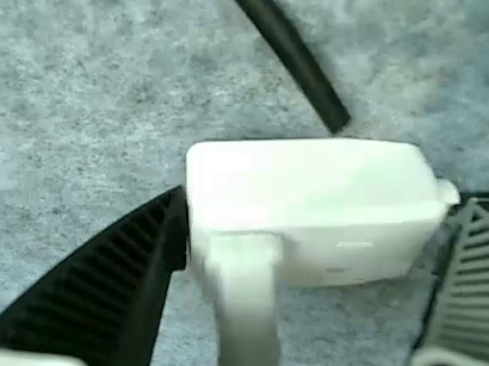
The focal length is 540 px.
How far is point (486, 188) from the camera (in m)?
0.111
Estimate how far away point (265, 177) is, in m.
0.107
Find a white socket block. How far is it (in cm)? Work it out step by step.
Location: (352, 208)
Opposite edges: (190, 212), (446, 212)
Apparent span = 446 − 190 = 256 px
True span ≈ 4.9 cm
Depth = focal length × true span / apparent span = 540 × 4.9 / 256 = 10.3 cm
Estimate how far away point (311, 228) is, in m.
0.102
